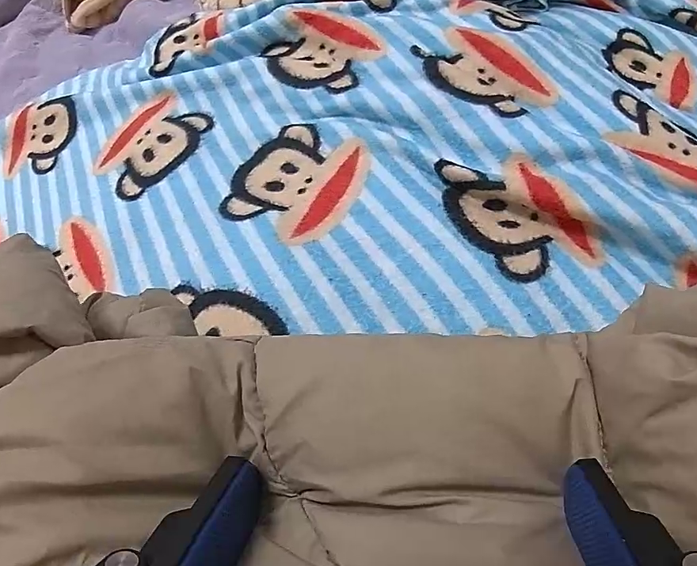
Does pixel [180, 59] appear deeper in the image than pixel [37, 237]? Yes.
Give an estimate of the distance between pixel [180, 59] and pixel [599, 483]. ~35.4 cm.
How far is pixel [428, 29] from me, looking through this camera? ~28.7 cm.
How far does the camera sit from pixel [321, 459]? ~11.2 cm.
